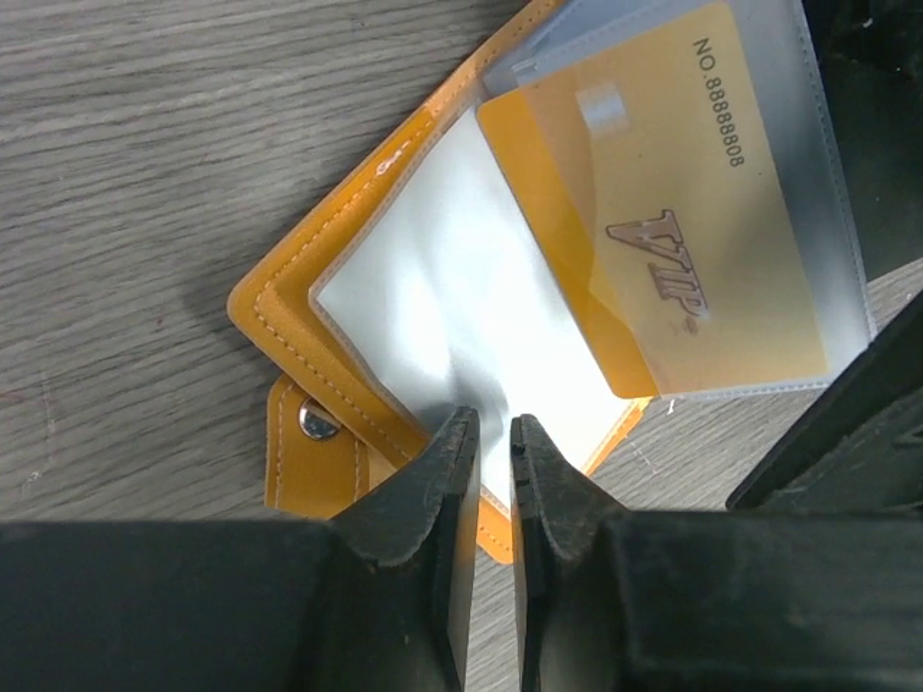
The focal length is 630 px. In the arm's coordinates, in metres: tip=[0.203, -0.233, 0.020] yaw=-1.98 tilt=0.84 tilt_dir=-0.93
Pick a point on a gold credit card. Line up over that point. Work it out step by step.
Gold credit card: at (626, 140)
Going straight down, the gripper lands at: (475, 416)
Offset right in the image ~ 0.016 m
Offset up in the image ~ 0.063 m
Image right, in the arm's axes = (cos(yaw), sin(yaw)) = (cos(-1.98), sin(-1.98)) = (-0.398, -0.917)
Image up, in the arm's axes = (-sin(yaw), cos(yaw)) = (0.917, -0.398)
Move = offset right * image right + offset up * image up = 0.016 * (-0.398, -0.917) + 0.063 * (0.917, -0.398) = (0.051, -0.040) m
Target = tip + move = (0.203, -0.233) + (0.051, -0.040) = (0.254, -0.273) m
Distance to move = sqrt(0.051**2 + (-0.040)**2) = 0.065 m
Already lined up (within 0.02 m)? 0.065 >= 0.02, so no
